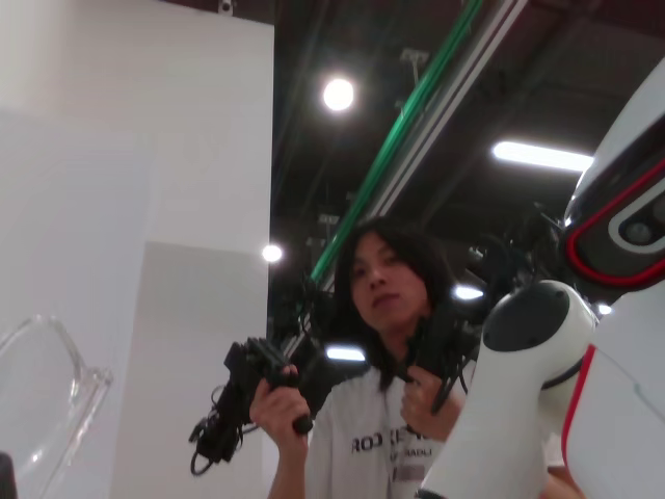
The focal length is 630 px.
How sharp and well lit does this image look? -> It's rather soft and grainy, with glowing overhead lights against a dark ceiling.
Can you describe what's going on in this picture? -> Someone with long dark hair and a pale printed T-shirt stands holding a black handheld device in each hand. A white robot with red trim and dark joints fills the right side, and pale panels are on the left. Overhead is a dark ceiling with bright lamps and a green pipe or strip.
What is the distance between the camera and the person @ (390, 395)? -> 113 centimetres
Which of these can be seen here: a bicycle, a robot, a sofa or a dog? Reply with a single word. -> Robot
